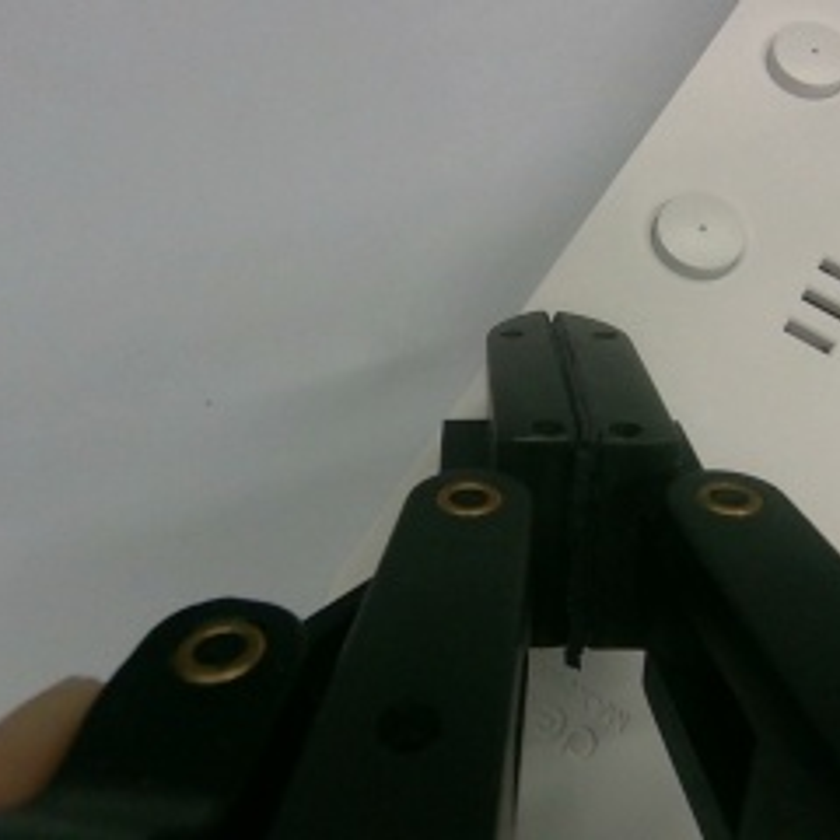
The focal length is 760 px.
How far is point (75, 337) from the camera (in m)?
0.150
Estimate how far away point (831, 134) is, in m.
0.131
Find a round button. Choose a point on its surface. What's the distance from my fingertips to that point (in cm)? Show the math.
Where the fingertips would meet: pixel (565, 433), depth ≈ 11.2 cm
Round button: pixel (701, 236), depth ≈ 12.2 cm
Forward = object depth - fingertip depth = 12.2 - 11.2 = 1.0 cm
Right of the fingertips ≈ 2.3 cm
Down from the fingertips ≈ -3.2 cm
Straight-line distance = √(forward² + right² + down²) = √(1.0² + 2.3² + (-3.2)²) = 4.1 cm
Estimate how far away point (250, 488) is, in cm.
14.0
